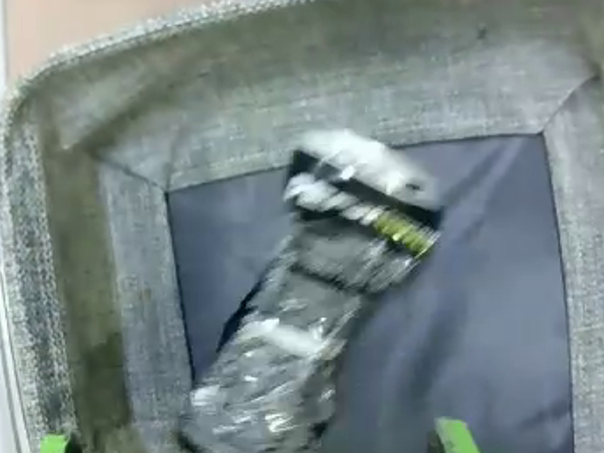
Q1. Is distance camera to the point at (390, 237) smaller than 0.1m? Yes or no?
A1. No

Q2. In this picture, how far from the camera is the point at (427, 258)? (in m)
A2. 0.254

